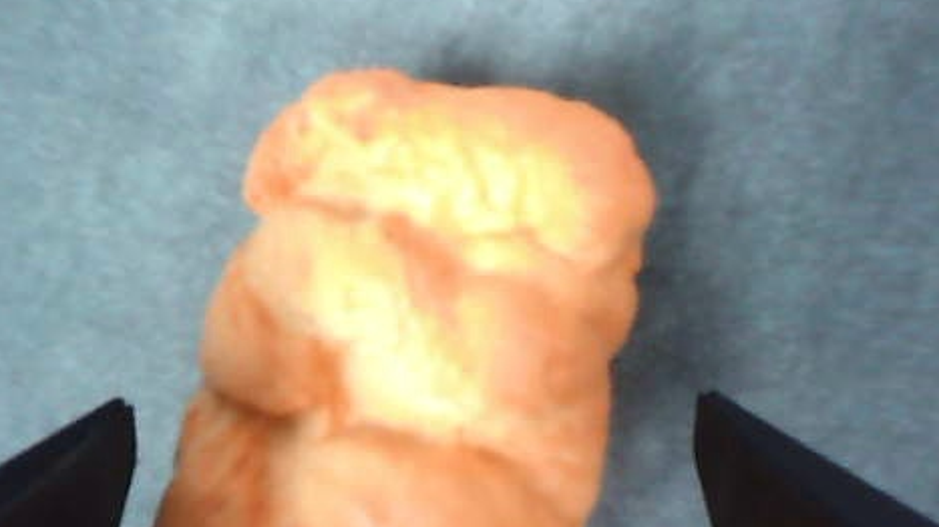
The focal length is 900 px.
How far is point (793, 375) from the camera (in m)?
0.143
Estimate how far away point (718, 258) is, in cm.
14.6
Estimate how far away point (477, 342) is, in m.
0.107
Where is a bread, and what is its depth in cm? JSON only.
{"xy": [383, 493], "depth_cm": 10.5}
